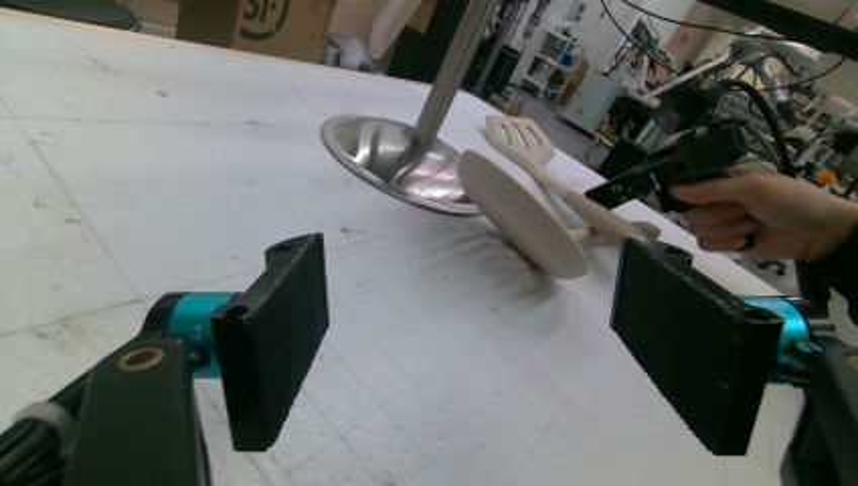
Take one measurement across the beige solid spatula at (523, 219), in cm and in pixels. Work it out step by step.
Actual span ≈ 8.6 cm
Edges: (458, 175), (588, 264)
Span in the image = √((588 - 458)² + (264 - 175)²) = 158 px
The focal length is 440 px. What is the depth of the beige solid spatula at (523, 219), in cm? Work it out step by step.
Distance from the camera = focal length · actual span / span in the image = 440 · 8.6 / 158 = 23.9 cm
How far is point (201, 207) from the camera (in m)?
0.202
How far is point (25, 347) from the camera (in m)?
0.122
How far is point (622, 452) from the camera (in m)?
0.189
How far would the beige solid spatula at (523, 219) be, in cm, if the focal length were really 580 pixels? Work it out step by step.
Distance from the camera = focal length · actual span / span in the image = 580 · 8.6 / 158 = 31.6 cm
